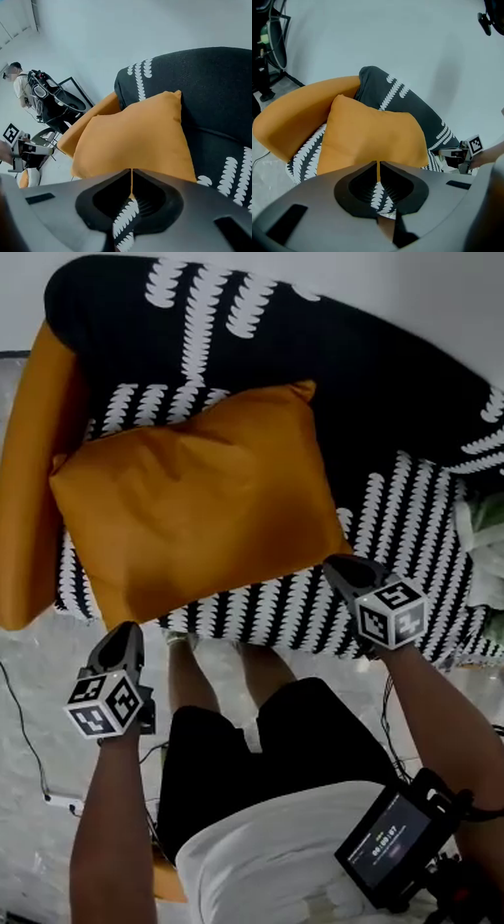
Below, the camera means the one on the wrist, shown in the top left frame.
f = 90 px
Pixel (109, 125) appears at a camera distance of 0.301 metres.
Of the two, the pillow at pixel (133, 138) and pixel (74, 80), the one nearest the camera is the pillow at pixel (133, 138).
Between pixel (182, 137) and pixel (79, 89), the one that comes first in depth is pixel (182, 137).
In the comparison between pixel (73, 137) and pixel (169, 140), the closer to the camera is pixel (169, 140).
